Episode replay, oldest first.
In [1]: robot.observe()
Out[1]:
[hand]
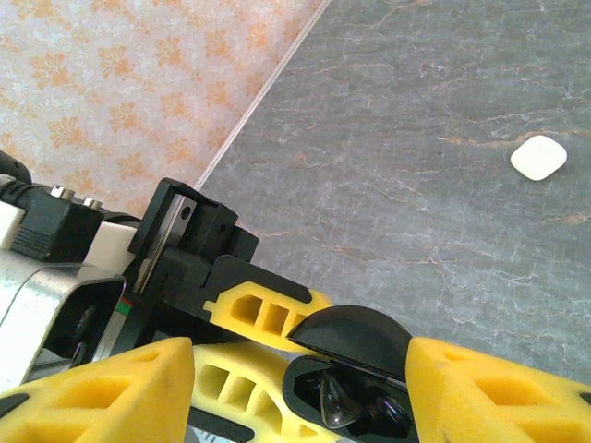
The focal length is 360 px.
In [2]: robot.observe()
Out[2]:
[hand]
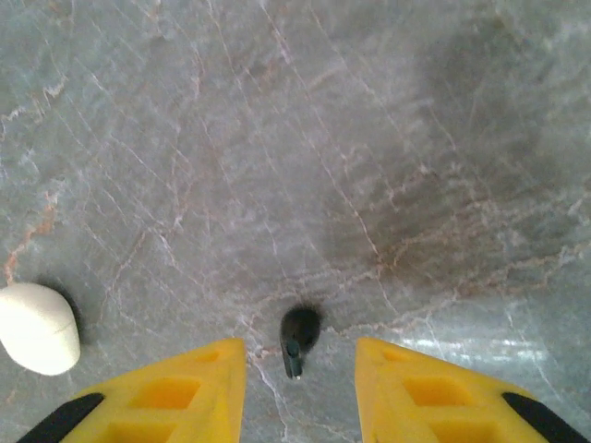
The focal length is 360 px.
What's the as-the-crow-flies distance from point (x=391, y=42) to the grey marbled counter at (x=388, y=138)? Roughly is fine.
2 cm.

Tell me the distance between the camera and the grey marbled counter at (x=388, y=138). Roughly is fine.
9 cm.

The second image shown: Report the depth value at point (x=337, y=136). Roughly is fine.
10 cm.

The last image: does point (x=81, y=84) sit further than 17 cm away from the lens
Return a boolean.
False

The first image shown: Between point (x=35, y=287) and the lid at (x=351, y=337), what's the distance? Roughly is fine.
8 cm.

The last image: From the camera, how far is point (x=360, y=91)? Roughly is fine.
9 cm.

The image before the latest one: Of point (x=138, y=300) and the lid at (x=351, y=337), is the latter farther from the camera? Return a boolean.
False

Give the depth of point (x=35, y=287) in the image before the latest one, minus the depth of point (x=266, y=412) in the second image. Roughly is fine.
-7 cm.

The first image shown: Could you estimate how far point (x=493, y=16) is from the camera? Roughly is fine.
50 cm.

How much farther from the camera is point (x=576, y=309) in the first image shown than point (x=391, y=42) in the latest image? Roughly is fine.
26 cm.

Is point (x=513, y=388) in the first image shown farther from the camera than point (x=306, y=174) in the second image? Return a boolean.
False

